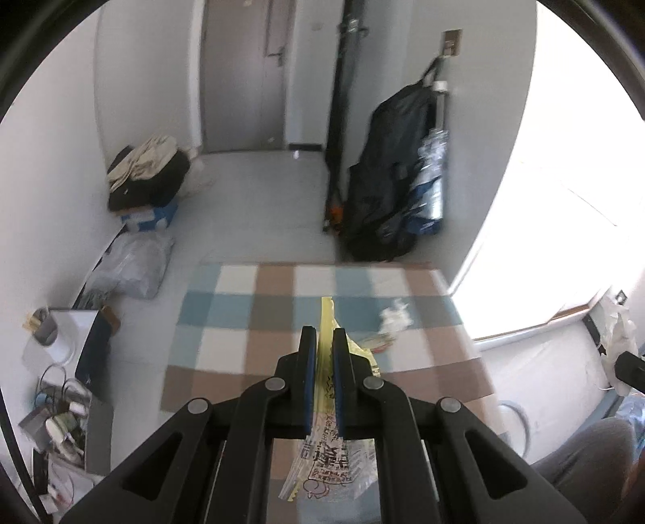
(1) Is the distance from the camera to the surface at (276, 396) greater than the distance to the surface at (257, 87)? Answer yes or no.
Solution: no
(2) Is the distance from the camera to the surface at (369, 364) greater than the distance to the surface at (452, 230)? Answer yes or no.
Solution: no
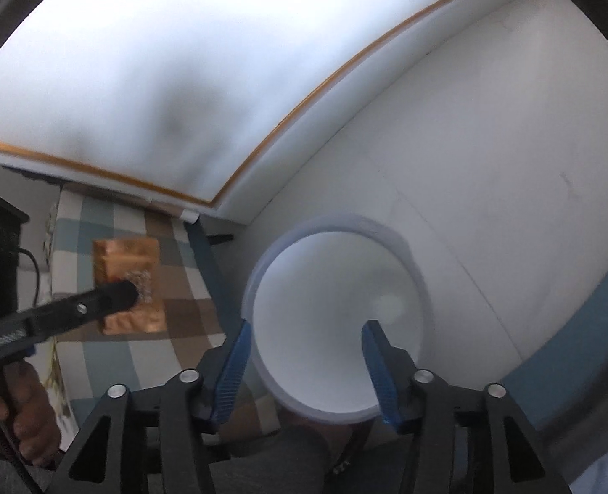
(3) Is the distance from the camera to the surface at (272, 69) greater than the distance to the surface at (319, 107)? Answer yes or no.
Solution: no
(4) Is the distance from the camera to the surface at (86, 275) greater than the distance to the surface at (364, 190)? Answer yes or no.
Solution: no
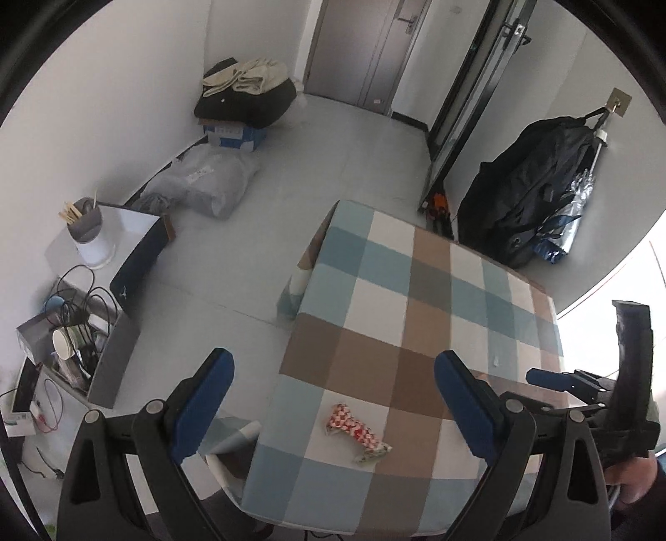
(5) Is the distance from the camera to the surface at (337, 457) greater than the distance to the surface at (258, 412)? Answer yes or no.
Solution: no
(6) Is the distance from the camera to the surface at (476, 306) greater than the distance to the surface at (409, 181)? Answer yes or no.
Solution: no
